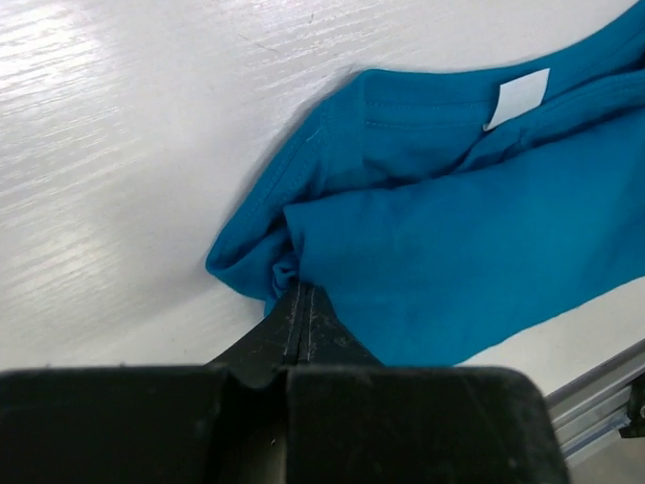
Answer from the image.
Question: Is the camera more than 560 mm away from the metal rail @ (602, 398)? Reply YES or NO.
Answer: NO

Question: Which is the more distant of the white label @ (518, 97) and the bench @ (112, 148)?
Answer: The white label

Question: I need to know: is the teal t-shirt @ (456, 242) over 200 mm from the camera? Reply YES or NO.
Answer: NO

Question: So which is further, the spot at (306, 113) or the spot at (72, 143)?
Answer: The spot at (306, 113)

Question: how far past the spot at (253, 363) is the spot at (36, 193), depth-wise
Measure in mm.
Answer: 51 mm

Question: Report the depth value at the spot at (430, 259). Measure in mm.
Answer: 154 mm

